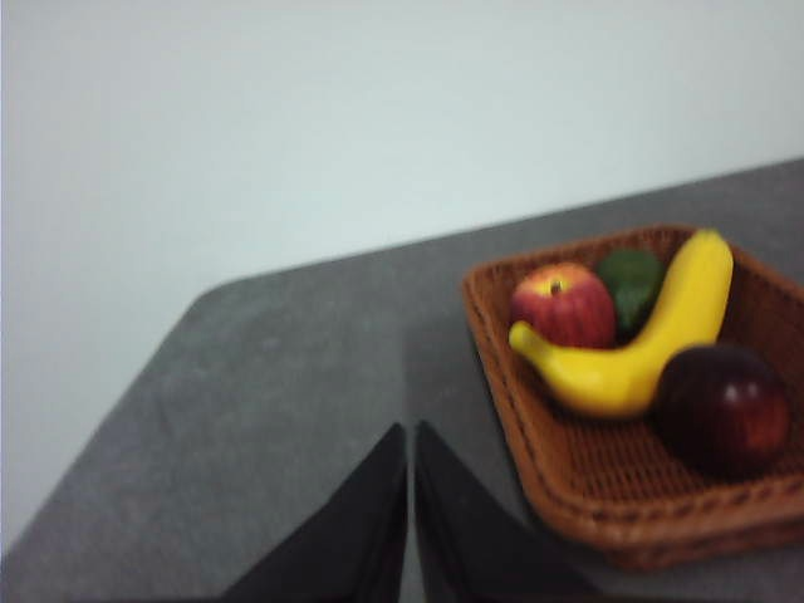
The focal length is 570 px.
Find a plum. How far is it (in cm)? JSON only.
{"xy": [722, 407], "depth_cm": 27.0}
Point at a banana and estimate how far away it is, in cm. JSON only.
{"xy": [641, 341], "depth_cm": 34.5}
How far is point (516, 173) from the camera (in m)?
0.722
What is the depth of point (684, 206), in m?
0.669
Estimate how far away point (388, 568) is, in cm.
9.4
